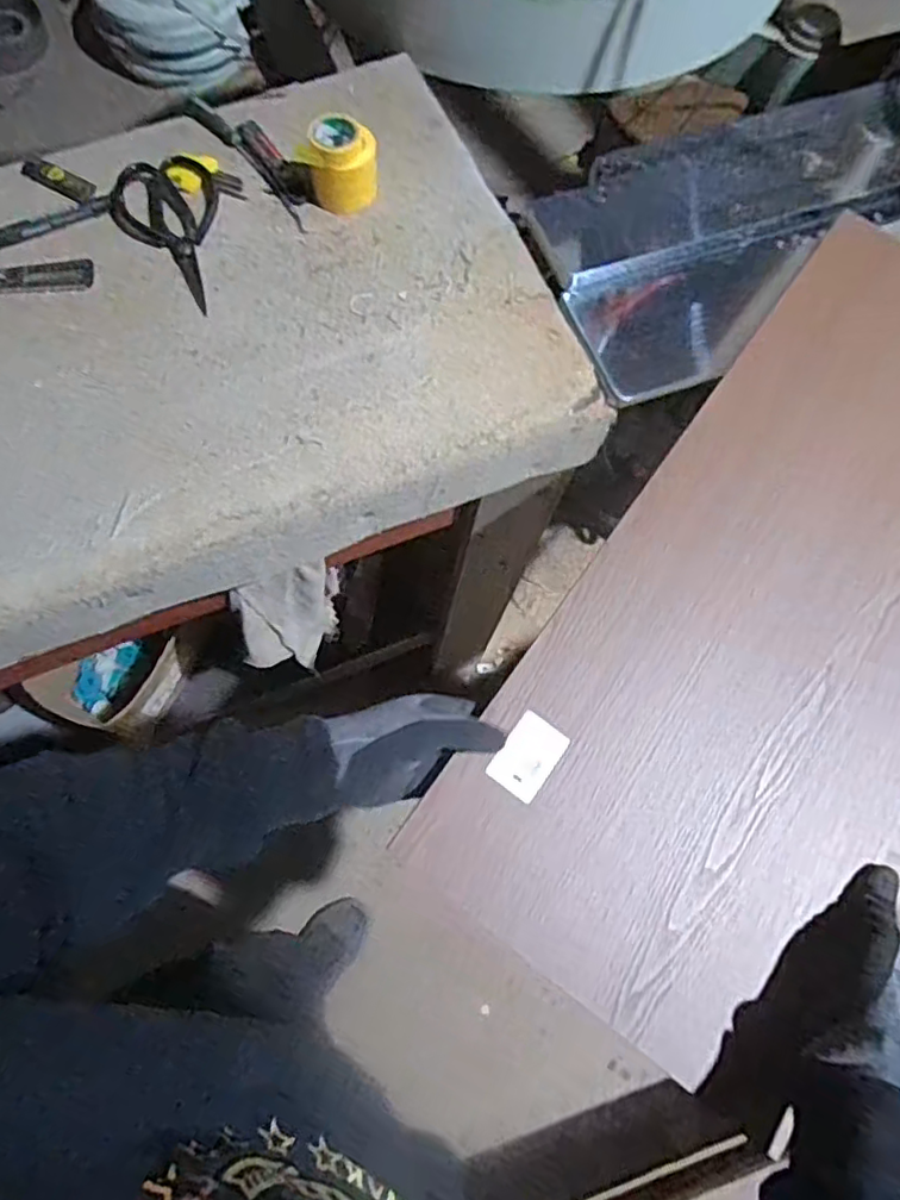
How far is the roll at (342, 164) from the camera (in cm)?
71.1
